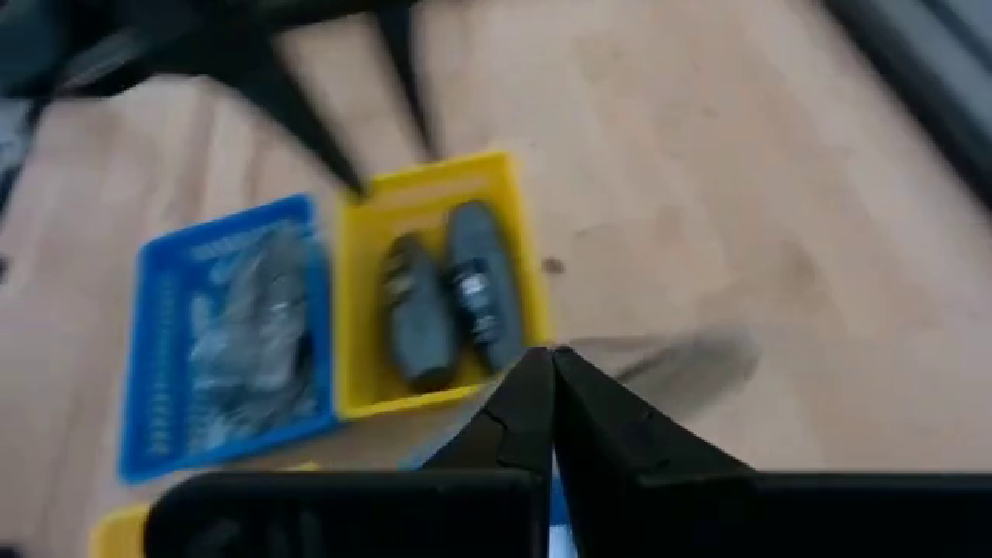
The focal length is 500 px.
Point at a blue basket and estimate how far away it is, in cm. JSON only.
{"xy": [177, 258], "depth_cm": 32.3}
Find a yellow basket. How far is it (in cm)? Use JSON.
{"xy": [411, 202], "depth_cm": 33.2}
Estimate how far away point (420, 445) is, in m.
0.295
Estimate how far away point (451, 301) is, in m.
0.301
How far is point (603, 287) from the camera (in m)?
0.326
